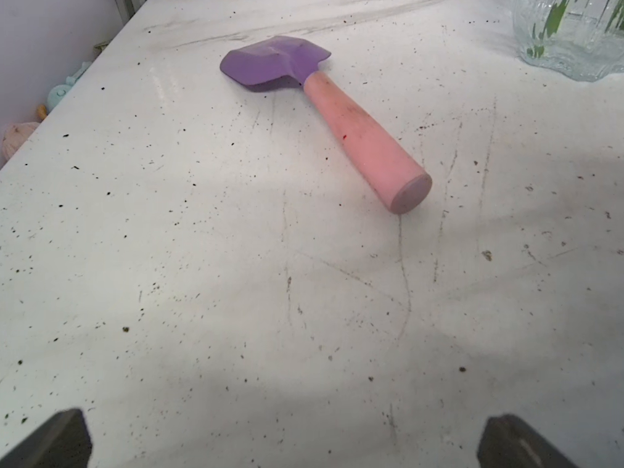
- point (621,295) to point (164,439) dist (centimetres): 20.4
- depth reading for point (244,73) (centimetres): 30.0
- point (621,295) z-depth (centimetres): 19.5
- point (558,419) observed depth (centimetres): 16.6
